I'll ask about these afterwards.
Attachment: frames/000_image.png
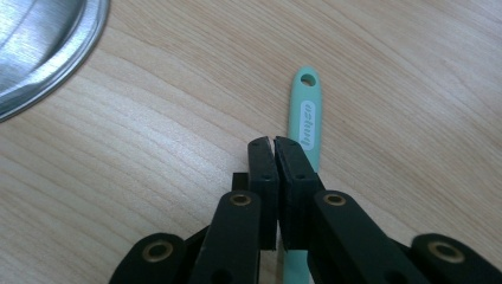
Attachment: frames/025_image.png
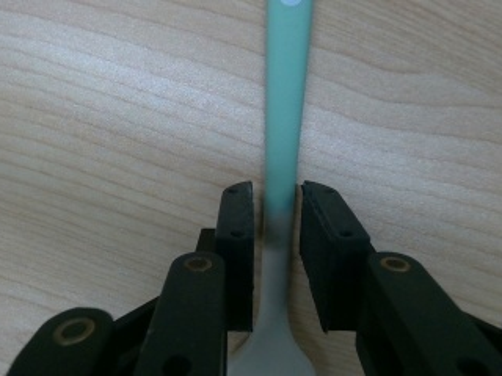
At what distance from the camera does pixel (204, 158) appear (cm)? It's about 11.5 centimeters away.
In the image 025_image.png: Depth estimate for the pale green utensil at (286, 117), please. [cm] I'd say 10.9 centimeters.
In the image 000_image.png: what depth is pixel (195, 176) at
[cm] Around 11.0 centimeters.
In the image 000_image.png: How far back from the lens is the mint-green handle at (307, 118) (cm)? Roughly 11.9 centimeters from the viewpoint.
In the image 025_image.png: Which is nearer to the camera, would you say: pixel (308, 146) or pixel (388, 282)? Pixel (388, 282) is in front.
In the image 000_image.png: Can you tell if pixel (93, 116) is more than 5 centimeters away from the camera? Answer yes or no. Yes.
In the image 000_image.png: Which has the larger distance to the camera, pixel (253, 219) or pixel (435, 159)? Looks like pixel (435, 159).
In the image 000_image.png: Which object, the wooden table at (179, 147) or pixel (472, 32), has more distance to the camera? Pixel (472, 32) is farther.
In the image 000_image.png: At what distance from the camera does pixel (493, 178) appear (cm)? Somewhere near 12.8 centimeters.
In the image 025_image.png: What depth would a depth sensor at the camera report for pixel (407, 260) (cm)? It's roughly 7.0 centimeters from the lens.
